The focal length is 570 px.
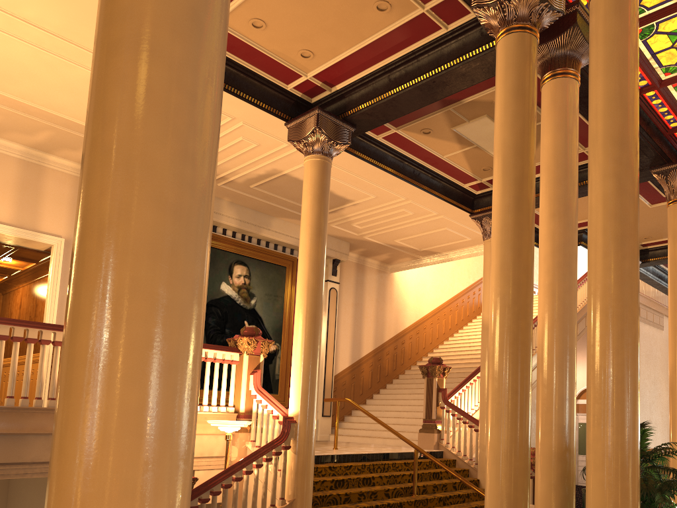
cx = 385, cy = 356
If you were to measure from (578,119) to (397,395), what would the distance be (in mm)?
9939

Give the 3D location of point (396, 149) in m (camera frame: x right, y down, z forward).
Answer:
(0.15, -3.16, 8.76)

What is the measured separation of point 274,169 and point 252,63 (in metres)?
3.18

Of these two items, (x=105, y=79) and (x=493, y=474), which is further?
(x=493, y=474)

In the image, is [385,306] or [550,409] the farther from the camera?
[385,306]

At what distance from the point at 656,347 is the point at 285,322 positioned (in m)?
14.6

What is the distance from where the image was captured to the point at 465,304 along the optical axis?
18.7 metres

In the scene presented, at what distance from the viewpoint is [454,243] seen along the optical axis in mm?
13679

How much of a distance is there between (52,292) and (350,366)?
7.08 m

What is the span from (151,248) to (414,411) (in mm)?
12369

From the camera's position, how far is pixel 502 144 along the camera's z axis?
15.6 feet

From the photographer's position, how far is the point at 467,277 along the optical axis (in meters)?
18.8

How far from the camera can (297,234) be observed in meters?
12.8

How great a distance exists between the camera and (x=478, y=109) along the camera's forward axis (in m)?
7.63

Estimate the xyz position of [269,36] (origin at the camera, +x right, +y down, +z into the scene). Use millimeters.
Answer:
(-1299, -3501, 6283)

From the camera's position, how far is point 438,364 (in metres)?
11.1

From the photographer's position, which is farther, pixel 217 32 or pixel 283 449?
pixel 283 449

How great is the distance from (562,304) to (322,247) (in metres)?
3.30

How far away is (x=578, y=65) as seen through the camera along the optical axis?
546 cm

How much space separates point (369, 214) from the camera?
39.2 feet

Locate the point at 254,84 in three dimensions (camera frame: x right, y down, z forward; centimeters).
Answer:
(-164, -334, 706)

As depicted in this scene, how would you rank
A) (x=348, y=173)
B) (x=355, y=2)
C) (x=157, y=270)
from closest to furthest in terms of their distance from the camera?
(x=157, y=270) < (x=355, y=2) < (x=348, y=173)

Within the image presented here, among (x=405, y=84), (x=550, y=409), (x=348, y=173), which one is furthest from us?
(x=348, y=173)
